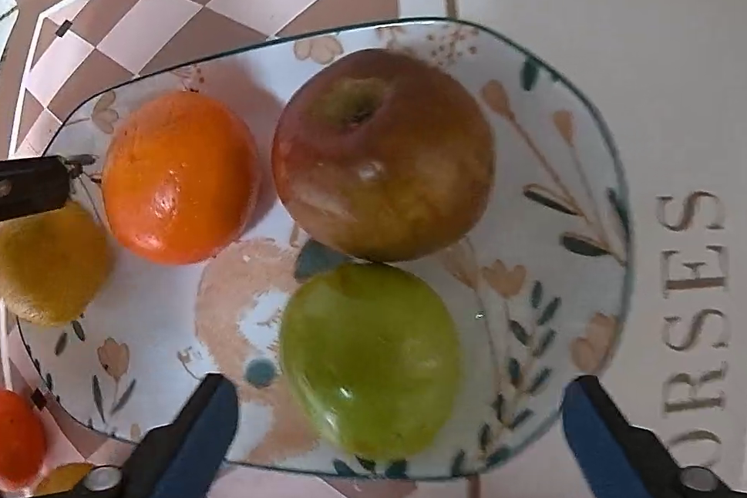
What's the minimum gripper opening that fits around the red-brown apple at 382,147? Tell me briefly. Approximately 2.5 inches.
I need the width of the green fruit at 369,339. Tell me briefly. Probably around 2.0 inches.
From where this photo was taken, how far away is the red-brown apple at 382,147? Tell me briefly. Somewhere near 4.6 inches.
